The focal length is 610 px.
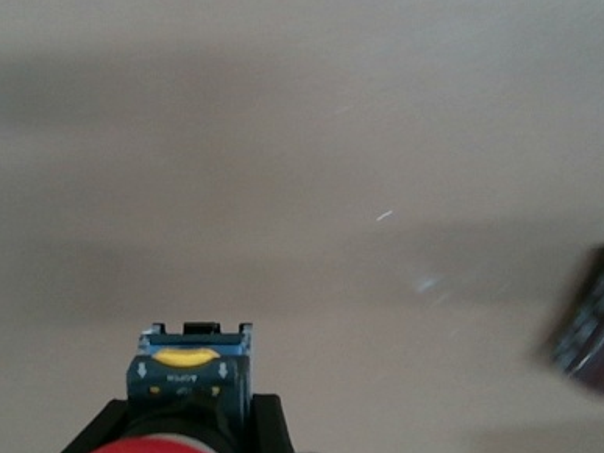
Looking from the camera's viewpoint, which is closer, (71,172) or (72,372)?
(71,172)

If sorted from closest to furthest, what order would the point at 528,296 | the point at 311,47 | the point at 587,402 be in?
the point at 311,47, the point at 528,296, the point at 587,402

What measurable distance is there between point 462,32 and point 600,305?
0.131m

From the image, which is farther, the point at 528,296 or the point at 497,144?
the point at 528,296

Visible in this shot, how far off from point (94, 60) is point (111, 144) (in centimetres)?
3.7

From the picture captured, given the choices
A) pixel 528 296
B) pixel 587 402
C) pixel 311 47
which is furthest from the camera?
pixel 587 402

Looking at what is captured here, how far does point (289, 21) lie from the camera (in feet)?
0.796

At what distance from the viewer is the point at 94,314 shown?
28.3 cm

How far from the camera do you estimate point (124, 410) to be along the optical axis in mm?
150

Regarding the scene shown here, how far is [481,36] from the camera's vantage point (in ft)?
0.820

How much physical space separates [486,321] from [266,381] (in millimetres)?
108

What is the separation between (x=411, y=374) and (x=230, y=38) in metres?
0.179

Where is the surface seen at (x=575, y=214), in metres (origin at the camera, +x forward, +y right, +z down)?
(0.279, 0.118, -0.005)

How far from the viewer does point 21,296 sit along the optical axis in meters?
0.277

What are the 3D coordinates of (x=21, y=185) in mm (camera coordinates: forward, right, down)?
(259, -126, -18)

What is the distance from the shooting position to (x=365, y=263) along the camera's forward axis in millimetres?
281

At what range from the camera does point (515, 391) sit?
309 millimetres

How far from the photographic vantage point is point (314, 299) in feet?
0.940

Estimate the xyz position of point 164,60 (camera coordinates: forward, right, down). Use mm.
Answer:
(245, -57, -69)

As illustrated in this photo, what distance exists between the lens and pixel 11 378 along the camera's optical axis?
0.293 m

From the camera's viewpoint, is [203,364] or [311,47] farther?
[311,47]

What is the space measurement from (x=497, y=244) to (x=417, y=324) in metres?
0.051

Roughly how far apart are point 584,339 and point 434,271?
6.9cm
